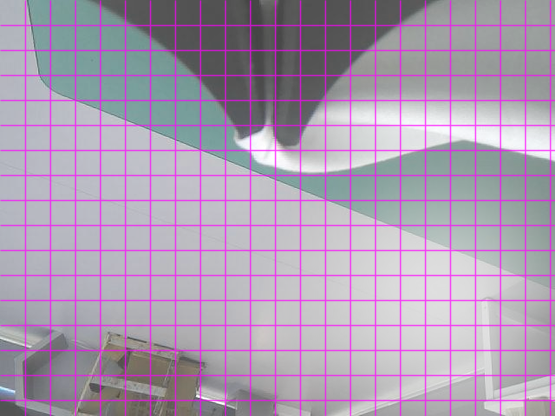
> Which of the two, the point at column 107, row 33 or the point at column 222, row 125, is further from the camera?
The point at column 222, row 125
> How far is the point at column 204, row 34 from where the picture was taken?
Approx. 6.8 centimeters
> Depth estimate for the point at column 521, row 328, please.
Approx. 241.5 centimeters
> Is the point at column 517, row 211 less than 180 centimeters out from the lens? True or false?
True
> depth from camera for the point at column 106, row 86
Approx. 71.1 centimeters
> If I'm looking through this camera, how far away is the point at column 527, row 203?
Approx. 71.5 centimeters
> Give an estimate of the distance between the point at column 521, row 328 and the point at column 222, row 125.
Approx. 234.8 centimeters
